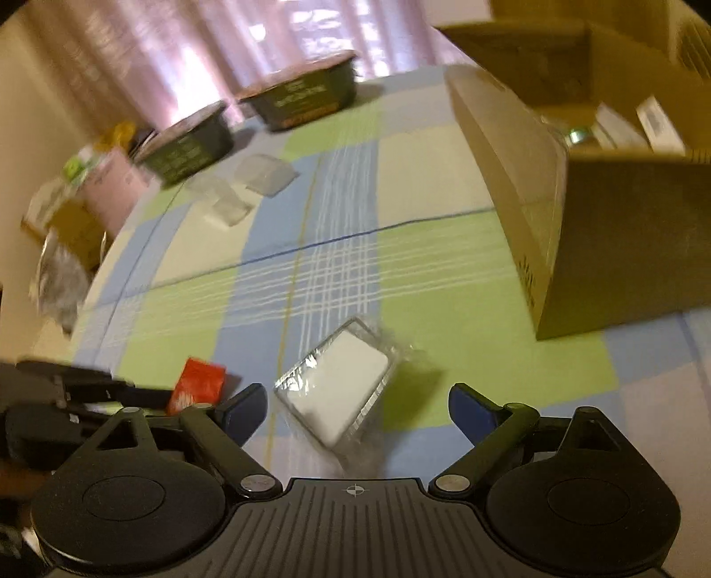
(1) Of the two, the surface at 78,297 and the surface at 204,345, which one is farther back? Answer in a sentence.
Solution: I'd go with the surface at 78,297.
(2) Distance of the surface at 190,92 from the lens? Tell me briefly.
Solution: Maybe 113.2 cm.
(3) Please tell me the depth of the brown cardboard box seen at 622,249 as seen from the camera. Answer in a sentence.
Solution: It's about 11.5 cm away.
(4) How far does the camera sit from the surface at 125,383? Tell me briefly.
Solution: Somewhere near 20.4 cm.
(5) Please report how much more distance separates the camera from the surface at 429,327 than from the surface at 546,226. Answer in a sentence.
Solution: It's 9.1 cm farther away.
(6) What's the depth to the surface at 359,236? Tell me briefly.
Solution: Estimated at 28.8 cm.
